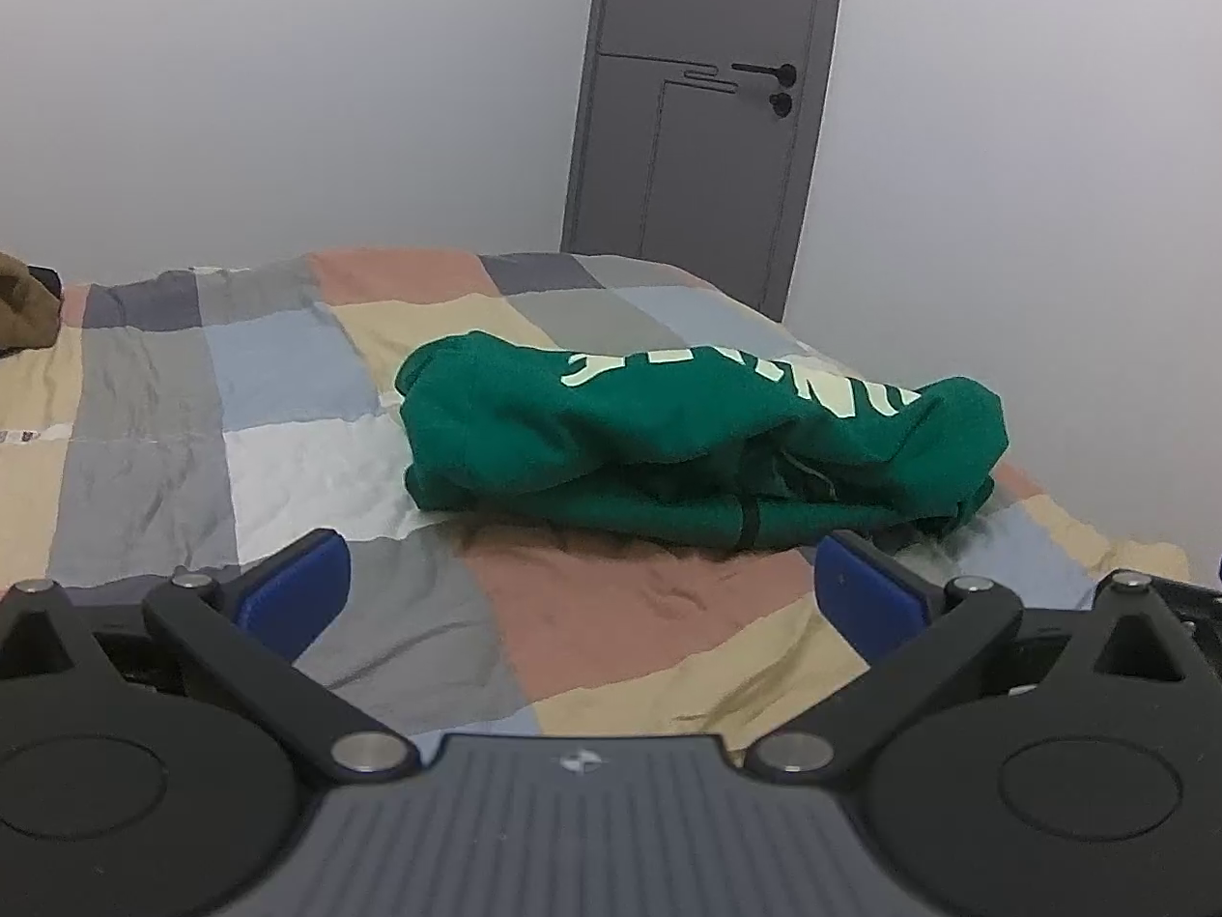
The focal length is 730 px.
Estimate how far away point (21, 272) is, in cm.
67.2
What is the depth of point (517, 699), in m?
0.45
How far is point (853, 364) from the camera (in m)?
1.50
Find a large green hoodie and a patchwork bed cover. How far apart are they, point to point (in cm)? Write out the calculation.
Large green hoodie: at (706, 444), depth ≈ 54.8 cm
Patchwork bed cover: at (201, 418), depth ≈ 62.9 cm
Offset across the image ≈ 45.9 cm
Depth offset = 62.9 − 54.8 = 8.1 cm
Straight-line distance = √(offset across the image² + depth offset²) = √(45.9² + 8.1²) = 46.6 cm
